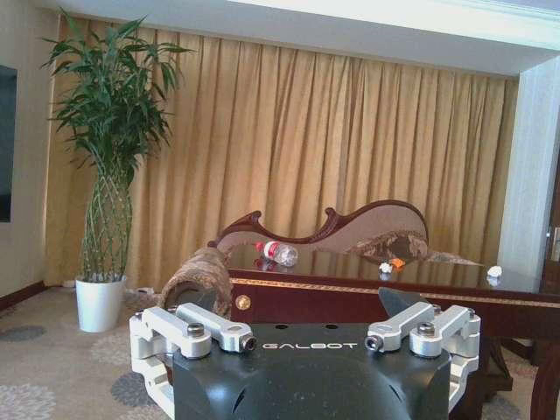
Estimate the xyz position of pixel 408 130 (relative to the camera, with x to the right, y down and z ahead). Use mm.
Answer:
(1198, -794, 3249)

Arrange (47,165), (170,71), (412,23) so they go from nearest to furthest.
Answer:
(412,23) → (170,71) → (47,165)

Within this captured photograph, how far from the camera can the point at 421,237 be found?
247.8cm

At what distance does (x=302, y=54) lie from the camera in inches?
121.85

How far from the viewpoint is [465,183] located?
3343 mm

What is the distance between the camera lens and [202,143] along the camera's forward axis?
3.049 metres

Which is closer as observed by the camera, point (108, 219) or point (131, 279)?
point (108, 219)

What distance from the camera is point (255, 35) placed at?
2800 millimetres

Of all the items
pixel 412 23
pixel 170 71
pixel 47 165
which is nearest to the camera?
pixel 412 23

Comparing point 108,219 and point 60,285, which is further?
point 60,285

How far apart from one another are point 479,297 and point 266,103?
2.481m

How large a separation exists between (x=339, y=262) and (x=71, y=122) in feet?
6.784

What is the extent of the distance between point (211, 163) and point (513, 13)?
2528 millimetres

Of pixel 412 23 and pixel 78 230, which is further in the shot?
pixel 78 230

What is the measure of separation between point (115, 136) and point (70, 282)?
155.9 cm

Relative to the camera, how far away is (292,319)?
1.035 m

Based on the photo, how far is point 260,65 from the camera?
3.062 m

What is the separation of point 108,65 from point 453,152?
9.933 ft

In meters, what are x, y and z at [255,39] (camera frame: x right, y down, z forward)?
(-0.227, -1.519, 2.979)

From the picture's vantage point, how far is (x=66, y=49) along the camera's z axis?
89.11 inches

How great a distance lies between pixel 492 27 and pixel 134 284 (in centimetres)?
345.6

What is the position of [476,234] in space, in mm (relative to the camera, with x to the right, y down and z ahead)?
(1917, 197, 3371)

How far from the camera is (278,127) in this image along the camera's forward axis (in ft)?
10.237
